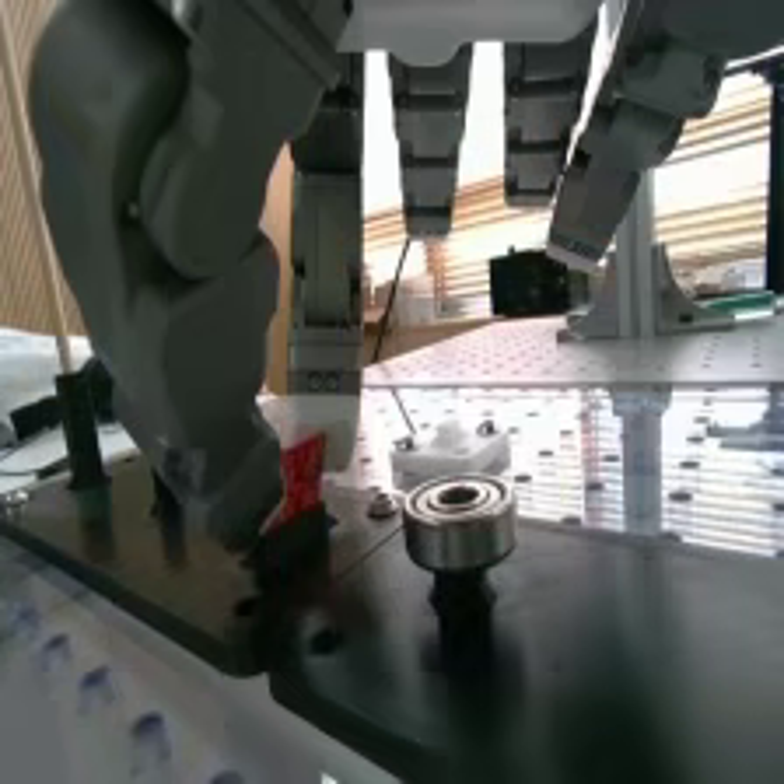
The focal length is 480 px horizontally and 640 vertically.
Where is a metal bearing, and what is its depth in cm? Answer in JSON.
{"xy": [456, 523], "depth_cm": 9.3}
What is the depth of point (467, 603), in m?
0.099
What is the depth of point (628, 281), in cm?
43.9
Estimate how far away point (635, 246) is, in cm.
43.4
